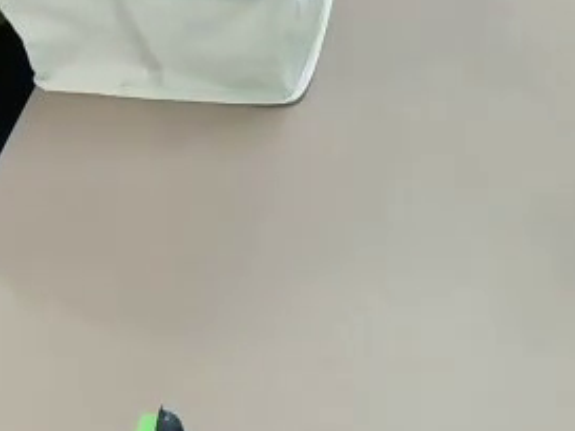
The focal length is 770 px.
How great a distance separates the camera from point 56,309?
23.72 inches

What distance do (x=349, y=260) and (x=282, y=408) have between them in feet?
0.423

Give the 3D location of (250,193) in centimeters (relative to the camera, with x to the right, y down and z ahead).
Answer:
(-3.1, -1.8, 63.9)

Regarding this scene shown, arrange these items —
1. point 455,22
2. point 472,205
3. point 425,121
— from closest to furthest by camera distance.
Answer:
point 472,205 < point 425,121 < point 455,22

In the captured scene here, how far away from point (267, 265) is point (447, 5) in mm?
331

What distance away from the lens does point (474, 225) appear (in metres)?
0.597

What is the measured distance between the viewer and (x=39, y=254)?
0.633 m

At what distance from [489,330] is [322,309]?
0.414 ft

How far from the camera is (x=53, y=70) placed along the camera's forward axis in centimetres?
70.5

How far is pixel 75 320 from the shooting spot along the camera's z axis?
1.955 ft

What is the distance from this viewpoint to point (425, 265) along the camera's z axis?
0.585m

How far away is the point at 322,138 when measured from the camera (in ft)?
2.168

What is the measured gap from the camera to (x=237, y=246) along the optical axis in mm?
614

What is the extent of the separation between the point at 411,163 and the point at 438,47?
0.139m

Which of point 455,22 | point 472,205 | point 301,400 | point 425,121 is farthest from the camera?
point 455,22

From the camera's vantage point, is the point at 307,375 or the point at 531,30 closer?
the point at 307,375

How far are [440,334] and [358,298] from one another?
69 mm

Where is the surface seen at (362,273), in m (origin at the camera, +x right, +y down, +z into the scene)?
(0.057, 0.045, 0.587)

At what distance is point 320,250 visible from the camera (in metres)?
0.604

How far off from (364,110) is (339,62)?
64 millimetres

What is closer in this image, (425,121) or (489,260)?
(489,260)

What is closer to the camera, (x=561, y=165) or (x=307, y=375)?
(x=307, y=375)

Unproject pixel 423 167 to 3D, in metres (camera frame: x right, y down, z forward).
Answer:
(0.114, -0.040, 0.632)
